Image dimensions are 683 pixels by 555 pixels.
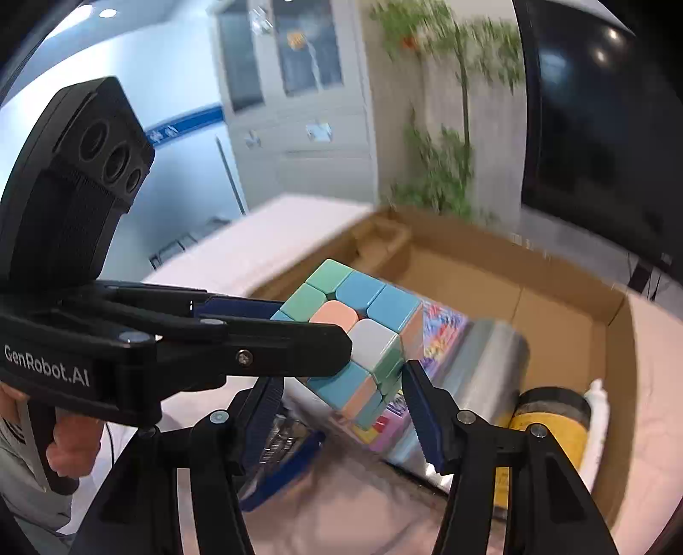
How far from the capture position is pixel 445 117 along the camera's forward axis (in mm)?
747

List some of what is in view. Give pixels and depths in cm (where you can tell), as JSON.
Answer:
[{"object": "cube", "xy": [363, 337], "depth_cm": 10.8}, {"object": "yellow jar", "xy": [549, 423]}, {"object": "white tube", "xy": [596, 427]}]

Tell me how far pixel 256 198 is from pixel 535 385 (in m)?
1.297

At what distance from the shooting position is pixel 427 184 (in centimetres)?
88.1

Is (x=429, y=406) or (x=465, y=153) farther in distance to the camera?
(x=465, y=153)

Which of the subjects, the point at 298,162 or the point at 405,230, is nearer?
the point at 405,230

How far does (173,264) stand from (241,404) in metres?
0.584

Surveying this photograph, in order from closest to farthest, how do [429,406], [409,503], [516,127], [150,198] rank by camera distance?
[429,406]
[409,503]
[516,127]
[150,198]

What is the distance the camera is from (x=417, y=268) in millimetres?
425

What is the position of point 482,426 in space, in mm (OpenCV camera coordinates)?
(45, 43, 68)

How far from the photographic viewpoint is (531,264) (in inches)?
12.69

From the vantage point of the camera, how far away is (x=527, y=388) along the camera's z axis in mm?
238

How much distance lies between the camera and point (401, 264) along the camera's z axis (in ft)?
1.364

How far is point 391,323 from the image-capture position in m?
0.109

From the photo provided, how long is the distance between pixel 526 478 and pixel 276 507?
0.231 meters

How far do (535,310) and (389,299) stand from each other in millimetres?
340

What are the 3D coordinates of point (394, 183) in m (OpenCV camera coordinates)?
(0.169, -0.376, 0.804)

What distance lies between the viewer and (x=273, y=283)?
0.316 m
